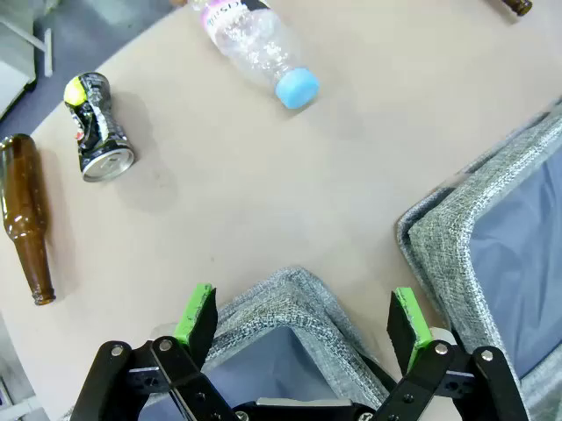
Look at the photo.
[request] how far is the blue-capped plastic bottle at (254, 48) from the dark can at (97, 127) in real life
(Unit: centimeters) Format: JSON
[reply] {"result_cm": 15.3}
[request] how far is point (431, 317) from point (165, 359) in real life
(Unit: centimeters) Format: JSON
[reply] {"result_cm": 20.7}
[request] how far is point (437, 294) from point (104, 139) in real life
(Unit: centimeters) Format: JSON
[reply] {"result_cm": 28.5}
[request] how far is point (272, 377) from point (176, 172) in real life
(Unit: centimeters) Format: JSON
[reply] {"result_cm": 19.2}
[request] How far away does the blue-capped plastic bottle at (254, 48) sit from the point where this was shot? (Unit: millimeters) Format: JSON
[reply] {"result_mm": 246}
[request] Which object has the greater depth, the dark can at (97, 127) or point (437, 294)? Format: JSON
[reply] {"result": "dark can at (97, 127)"}
